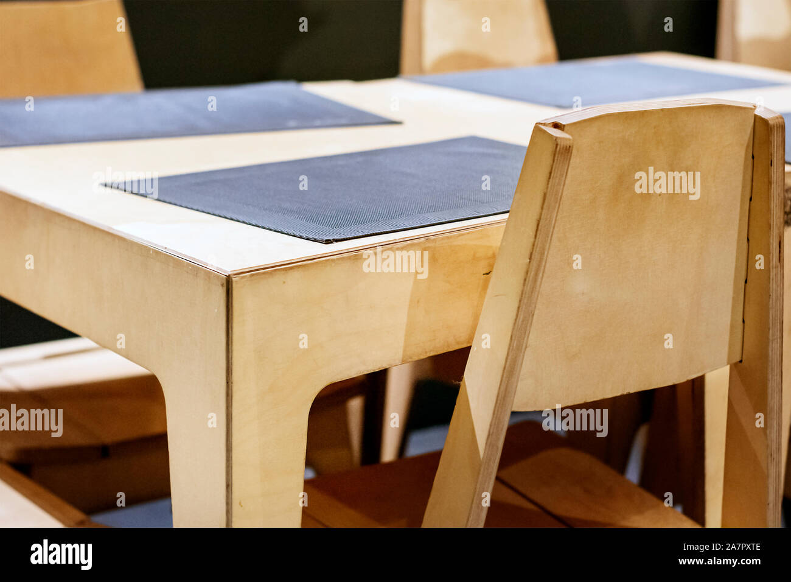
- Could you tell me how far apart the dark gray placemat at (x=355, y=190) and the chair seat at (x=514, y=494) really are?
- About 1.3 feet, straight-line.
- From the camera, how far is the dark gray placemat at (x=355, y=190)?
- The dark gray placemat at (x=355, y=190) sits about 5.0 feet away.
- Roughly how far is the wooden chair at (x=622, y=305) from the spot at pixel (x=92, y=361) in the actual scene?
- Approximately 3.0 feet.
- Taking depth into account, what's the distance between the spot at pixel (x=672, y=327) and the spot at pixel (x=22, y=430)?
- My estimate is 2.9 feet.
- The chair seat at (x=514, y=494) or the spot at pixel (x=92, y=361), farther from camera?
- The spot at pixel (x=92, y=361) is the farther one.
